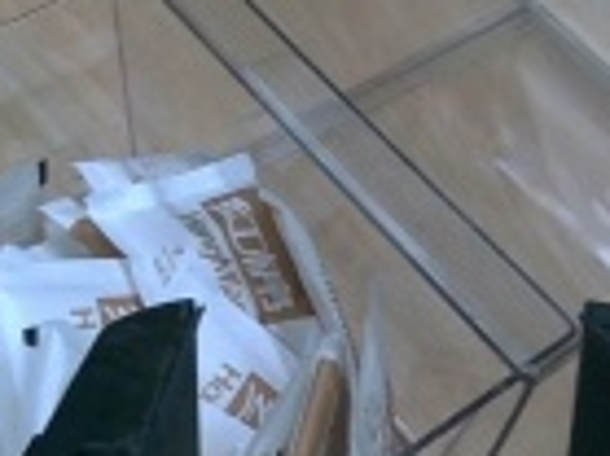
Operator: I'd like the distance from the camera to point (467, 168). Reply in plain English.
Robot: The camera is separated from point (467, 168) by 35.2 cm.
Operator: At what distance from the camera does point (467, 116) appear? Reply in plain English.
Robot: The camera sees point (467, 116) at a depth of 36.7 cm.
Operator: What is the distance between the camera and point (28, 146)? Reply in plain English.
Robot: The estimated depth of point (28, 146) from the camera is 27.7 cm.
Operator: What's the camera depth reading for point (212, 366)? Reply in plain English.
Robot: The depth of point (212, 366) is 23.1 cm.
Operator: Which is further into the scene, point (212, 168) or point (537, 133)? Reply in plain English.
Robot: From the camera's viewpoint, the farther of point (212, 168) and point (537, 133) is point (537, 133).
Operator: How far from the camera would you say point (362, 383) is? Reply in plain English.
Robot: From the viewpoint of this photo, point (362, 383) is 23.3 cm away.
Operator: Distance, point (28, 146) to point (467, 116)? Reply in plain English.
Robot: Point (28, 146) and point (467, 116) sit about 16.8 cm from each other.
